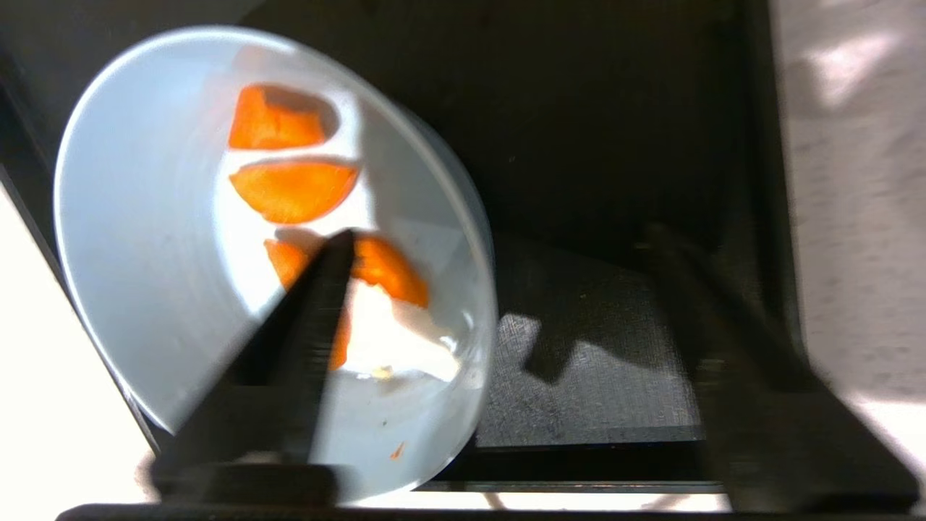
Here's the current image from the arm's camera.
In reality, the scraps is 1.8 centimeters wide.
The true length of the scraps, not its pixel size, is 3.3 centimeters.
